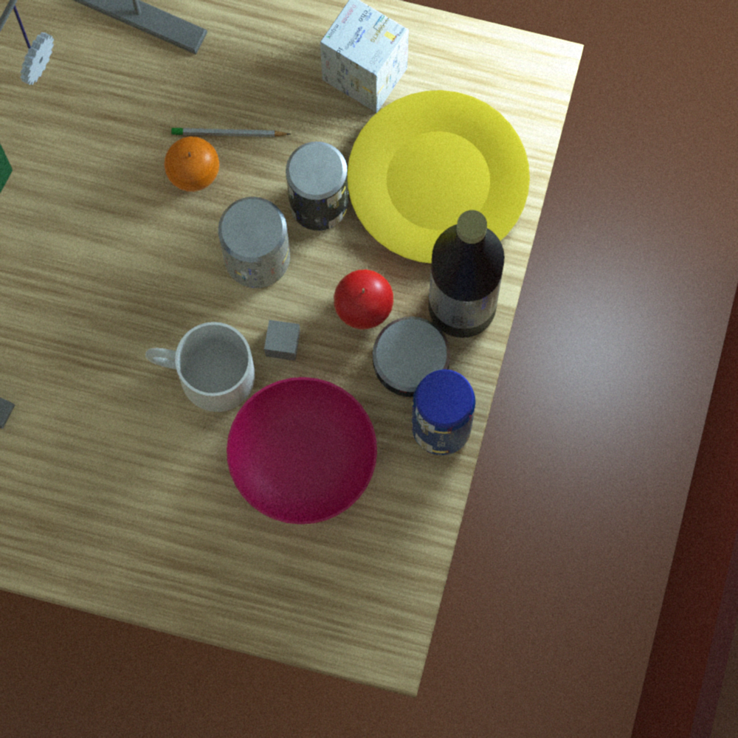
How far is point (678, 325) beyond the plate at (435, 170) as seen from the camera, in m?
0.66 m.

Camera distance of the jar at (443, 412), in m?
2.56 m.

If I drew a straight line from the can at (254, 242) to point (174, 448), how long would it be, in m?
0.25 m.

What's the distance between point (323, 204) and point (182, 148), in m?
0.18 m.

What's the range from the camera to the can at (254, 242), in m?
2.64 m.

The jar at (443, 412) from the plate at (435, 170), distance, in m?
0.34 m.

